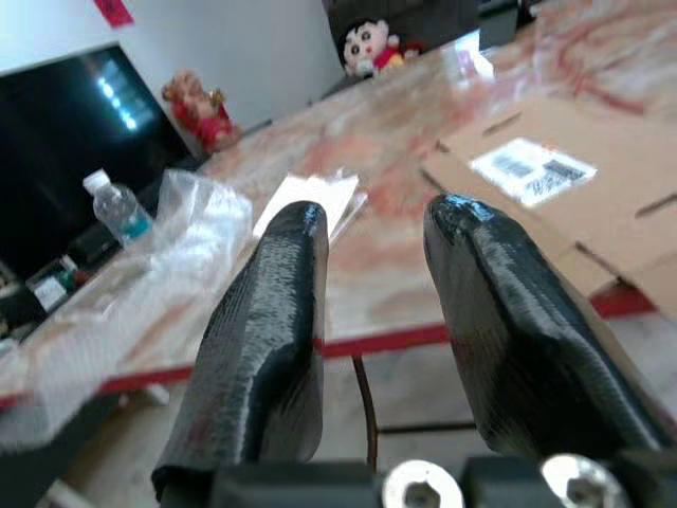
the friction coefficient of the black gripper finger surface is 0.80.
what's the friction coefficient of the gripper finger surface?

it's 0.80

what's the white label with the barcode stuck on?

it's on the flat brown cardboard on the table.

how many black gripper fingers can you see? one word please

two

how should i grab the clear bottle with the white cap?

grip it gently around the body so the thin plastic doesn't get crushed.

Looking at this photo, what's the depth of the point at [369, 304], in mm?

~259 mm

Taking the point at [601, 201] as the reference, how far behind it is the white printed label at pixel [525, 166] in depth, in mm?

~65 mm

